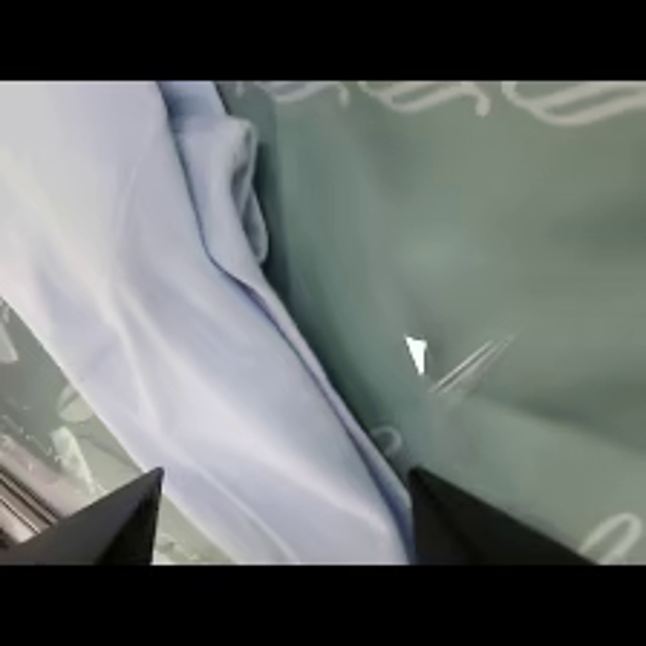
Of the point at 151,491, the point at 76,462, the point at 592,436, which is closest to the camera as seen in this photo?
the point at 592,436

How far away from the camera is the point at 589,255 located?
0.414ft

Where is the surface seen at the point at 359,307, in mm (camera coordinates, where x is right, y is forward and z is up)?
(21, 174, 14)

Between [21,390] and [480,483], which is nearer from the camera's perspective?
[480,483]

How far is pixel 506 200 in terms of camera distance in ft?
0.438

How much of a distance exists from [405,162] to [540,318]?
1.76 inches

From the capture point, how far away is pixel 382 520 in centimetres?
19.9

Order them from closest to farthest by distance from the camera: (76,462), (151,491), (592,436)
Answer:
(592,436)
(151,491)
(76,462)

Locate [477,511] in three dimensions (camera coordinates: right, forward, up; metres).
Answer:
(0.048, 0.161, -0.037)

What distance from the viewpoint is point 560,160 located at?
4.85 inches

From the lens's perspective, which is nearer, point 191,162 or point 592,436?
point 592,436

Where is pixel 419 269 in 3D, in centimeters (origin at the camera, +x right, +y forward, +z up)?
(3.3, 15.5, 2.1)

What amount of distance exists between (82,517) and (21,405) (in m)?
0.284

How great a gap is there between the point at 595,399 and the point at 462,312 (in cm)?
3.3

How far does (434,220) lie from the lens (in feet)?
0.483

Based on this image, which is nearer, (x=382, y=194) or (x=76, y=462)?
(x=382, y=194)

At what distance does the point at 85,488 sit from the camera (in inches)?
15.92

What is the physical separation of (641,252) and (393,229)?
0.054 metres

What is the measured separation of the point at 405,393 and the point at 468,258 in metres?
0.044

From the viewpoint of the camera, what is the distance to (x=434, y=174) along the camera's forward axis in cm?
14.3

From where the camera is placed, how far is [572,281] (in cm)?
13.1

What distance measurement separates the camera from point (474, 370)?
0.513ft
